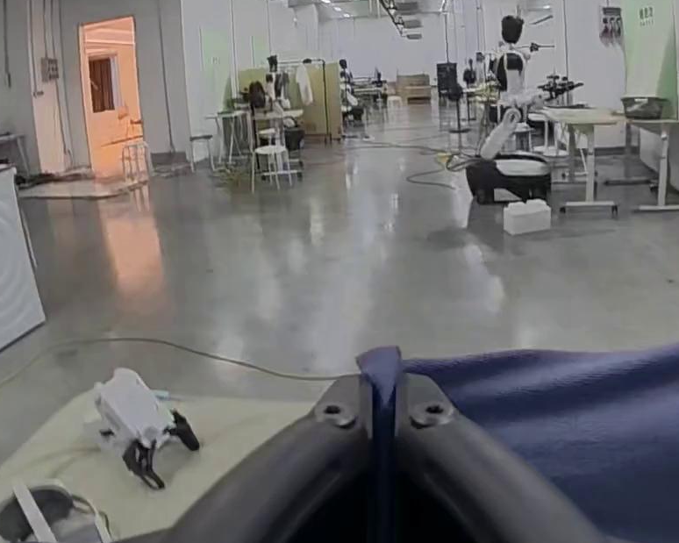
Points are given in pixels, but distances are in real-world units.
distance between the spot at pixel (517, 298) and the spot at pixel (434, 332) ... 0.52 meters.
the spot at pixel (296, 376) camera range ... 2.01 meters.
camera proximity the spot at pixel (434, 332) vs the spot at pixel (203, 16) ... The spot at pixel (434, 332).
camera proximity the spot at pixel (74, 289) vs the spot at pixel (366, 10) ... The spot at pixel (74, 289).
